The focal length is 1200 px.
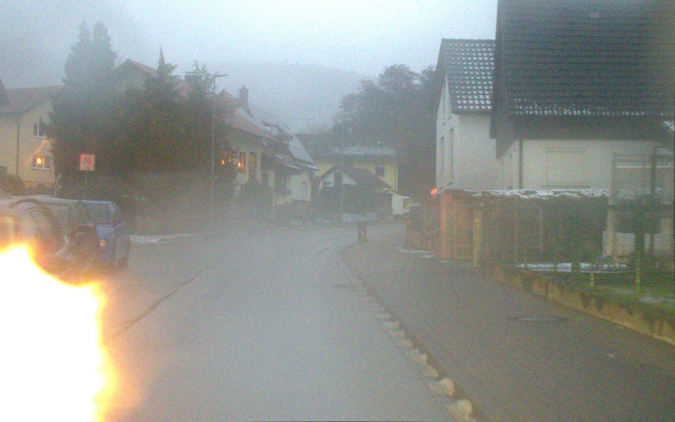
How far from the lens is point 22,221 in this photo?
8.86m

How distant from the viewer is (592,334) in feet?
39.6

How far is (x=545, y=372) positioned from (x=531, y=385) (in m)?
0.61

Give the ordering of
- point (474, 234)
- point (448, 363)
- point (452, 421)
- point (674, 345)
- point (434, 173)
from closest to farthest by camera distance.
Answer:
point (452, 421)
point (448, 363)
point (674, 345)
point (474, 234)
point (434, 173)

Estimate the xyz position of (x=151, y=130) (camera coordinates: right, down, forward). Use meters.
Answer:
(-8.07, -3.32, 52.98)

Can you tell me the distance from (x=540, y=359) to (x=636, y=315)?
2.65 m

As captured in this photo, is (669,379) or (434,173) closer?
(669,379)

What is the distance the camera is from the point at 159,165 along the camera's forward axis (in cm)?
5195

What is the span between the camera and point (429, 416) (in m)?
8.23

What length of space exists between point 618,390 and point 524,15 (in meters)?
33.4

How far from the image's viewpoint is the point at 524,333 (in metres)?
12.1

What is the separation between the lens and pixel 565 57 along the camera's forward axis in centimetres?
3955

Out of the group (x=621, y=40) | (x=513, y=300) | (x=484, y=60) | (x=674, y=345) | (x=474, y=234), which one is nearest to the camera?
(x=674, y=345)

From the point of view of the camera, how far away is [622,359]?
1032cm

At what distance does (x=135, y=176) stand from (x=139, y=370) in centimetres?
4201

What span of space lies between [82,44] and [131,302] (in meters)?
43.4

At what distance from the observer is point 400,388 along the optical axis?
31.2 ft

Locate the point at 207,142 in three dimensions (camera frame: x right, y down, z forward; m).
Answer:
(-6.76, -3.37, 63.67)

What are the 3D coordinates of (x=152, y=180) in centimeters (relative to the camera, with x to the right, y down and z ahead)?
(-790, -113, 5199)

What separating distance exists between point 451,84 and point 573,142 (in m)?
17.1

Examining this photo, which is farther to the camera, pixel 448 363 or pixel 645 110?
pixel 645 110

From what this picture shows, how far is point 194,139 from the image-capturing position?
63.7m
